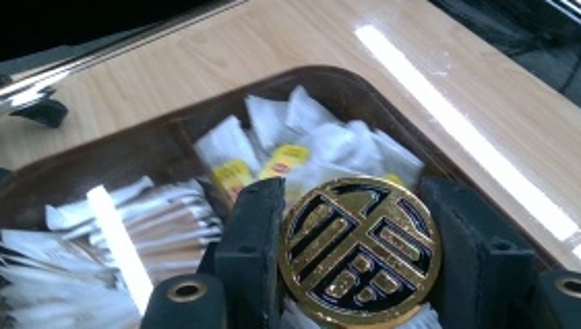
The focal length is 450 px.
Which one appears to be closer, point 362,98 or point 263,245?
point 263,245

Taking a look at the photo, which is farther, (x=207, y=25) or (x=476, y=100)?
(x=207, y=25)

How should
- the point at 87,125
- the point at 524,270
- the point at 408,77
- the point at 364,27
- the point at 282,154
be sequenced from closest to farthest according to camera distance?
the point at 524,270 < the point at 282,154 < the point at 87,125 < the point at 408,77 < the point at 364,27

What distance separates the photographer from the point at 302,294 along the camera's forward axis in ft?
0.264

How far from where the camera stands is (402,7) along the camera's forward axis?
0.498 meters

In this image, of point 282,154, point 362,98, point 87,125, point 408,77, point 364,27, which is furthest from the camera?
point 364,27

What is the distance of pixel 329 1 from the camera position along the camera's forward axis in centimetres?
50.9

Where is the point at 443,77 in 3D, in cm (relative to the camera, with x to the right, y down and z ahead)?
(14.4, -8.1, 41.7)

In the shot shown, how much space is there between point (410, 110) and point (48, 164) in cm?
27.7

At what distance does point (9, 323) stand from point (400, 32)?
16.19 inches

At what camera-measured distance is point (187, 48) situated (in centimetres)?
45.4

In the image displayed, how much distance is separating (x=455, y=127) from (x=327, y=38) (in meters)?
0.165

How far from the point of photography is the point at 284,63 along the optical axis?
17.19 inches

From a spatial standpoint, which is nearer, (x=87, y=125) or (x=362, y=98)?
(x=362, y=98)

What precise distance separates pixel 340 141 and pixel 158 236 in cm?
12.4

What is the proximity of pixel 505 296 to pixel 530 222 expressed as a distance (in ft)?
0.905

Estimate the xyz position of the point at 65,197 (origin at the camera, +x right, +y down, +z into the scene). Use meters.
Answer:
(-0.139, 0.021, 0.284)

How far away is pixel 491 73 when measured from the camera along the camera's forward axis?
421 millimetres

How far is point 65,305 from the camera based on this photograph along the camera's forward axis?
0.223 metres

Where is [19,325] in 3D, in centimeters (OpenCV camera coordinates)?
(-13.0, 7.8, 21.9)

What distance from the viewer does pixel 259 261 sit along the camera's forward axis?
71 mm

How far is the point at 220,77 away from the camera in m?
0.422

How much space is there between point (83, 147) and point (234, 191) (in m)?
0.095
